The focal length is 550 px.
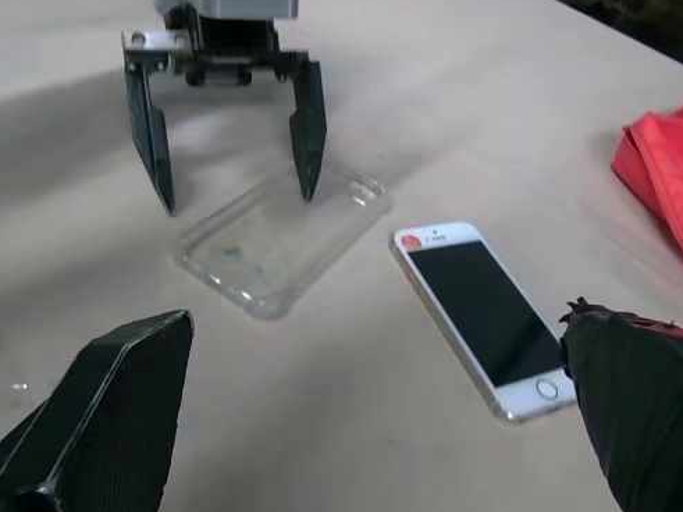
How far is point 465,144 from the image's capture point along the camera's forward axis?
392mm

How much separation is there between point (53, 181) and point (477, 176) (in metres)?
0.252

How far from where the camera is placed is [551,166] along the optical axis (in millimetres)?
396

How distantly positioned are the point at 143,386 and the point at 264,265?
193mm

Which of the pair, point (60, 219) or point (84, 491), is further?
point (60, 219)

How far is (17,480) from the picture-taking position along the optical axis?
5.4 cm

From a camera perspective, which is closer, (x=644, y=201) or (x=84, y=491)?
(x=84, y=491)

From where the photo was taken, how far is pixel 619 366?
0.082 meters

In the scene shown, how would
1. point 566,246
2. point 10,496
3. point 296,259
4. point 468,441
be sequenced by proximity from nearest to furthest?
point 10,496, point 468,441, point 296,259, point 566,246

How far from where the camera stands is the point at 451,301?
0.894 ft

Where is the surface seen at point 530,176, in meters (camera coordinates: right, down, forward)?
(0.129, -0.054, 0.380)

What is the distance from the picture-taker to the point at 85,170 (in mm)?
286

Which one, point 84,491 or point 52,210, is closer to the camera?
point 84,491

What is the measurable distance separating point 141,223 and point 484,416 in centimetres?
18.4

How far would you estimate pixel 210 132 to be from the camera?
33.2cm

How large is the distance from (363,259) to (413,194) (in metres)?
0.070

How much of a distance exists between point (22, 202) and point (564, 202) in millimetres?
318

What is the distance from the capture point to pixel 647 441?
0.243 ft

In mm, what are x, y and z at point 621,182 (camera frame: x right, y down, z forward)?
(200, -52, 401)

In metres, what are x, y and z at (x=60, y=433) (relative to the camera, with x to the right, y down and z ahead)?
(-0.031, 0.020, 0.059)

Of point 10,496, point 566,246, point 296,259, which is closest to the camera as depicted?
point 10,496

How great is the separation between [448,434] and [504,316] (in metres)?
0.076

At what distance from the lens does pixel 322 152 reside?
0.970 feet
